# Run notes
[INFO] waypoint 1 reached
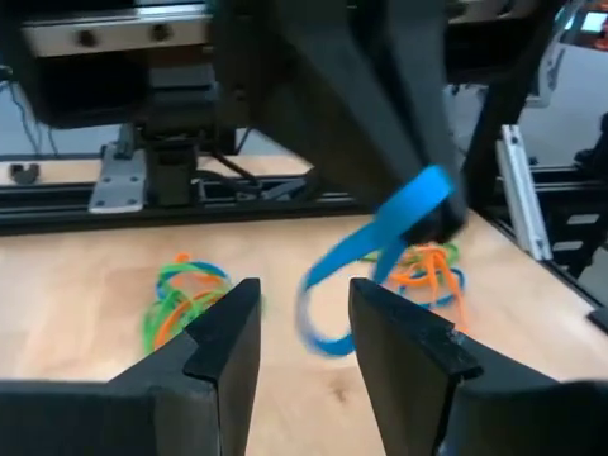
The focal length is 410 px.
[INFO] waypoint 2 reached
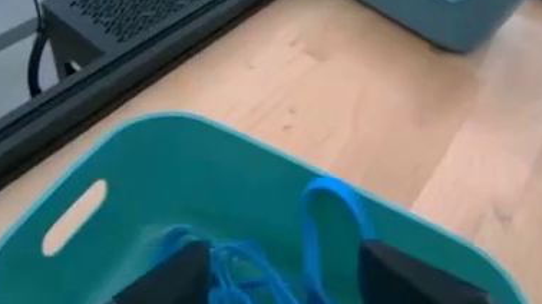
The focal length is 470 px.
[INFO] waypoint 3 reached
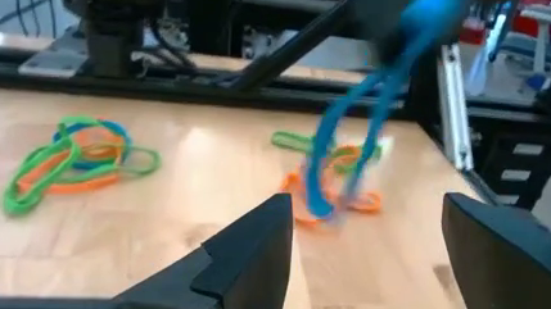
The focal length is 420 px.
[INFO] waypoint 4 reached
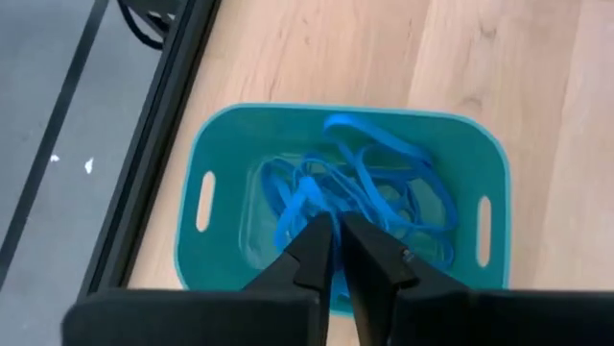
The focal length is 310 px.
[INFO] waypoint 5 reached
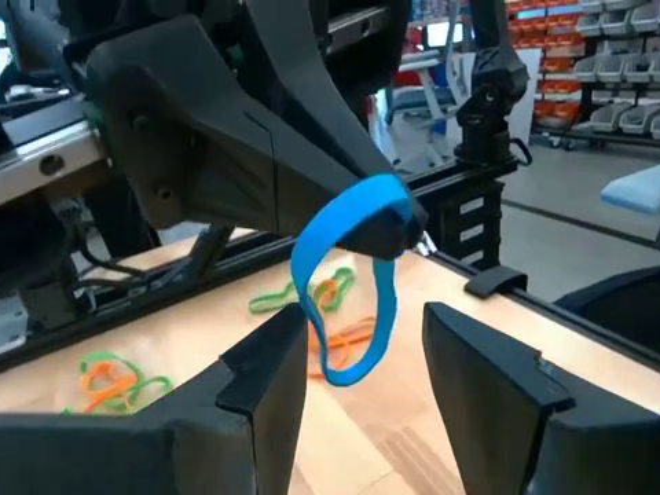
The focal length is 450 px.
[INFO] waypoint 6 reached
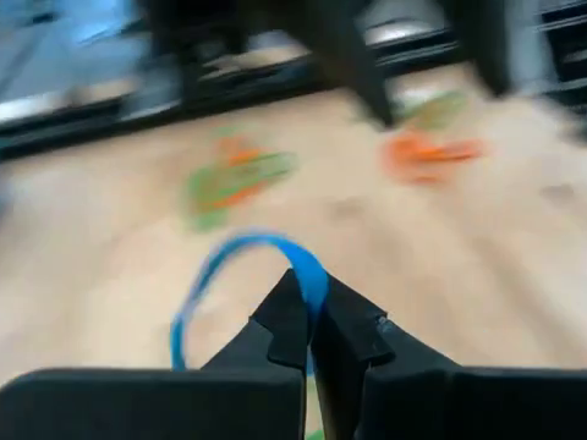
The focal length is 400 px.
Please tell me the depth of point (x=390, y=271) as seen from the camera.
289 mm
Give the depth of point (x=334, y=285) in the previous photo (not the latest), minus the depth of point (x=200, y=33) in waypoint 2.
166 mm
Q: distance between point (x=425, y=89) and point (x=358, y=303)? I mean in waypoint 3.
315 mm
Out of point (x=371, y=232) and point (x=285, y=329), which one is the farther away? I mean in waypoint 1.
point (x=285, y=329)
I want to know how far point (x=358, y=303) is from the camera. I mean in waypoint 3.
252 mm
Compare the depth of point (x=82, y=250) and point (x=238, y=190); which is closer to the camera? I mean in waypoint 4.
point (x=238, y=190)
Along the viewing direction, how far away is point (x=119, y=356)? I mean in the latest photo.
254 mm
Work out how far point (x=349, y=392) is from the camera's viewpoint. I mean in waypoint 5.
322 mm
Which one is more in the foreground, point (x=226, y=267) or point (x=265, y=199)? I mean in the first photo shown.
point (x=226, y=267)
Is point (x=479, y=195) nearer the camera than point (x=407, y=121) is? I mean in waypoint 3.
yep
